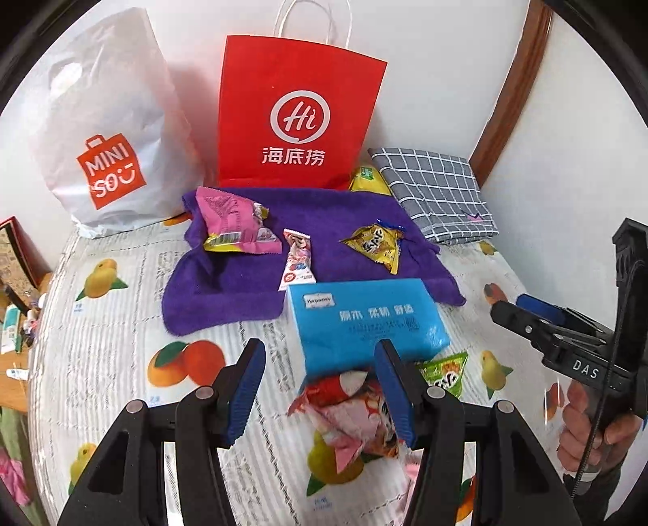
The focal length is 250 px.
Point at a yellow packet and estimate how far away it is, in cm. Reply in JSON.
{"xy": [375, 243], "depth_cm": 32.3}
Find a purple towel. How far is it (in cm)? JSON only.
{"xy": [251, 283], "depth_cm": 28.1}
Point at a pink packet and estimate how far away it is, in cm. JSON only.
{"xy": [233, 223], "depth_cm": 26.9}
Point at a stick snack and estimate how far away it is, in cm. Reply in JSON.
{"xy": [298, 259], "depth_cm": 28.7}
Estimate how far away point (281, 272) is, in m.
0.30
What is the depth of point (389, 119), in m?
0.44
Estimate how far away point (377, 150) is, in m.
0.45
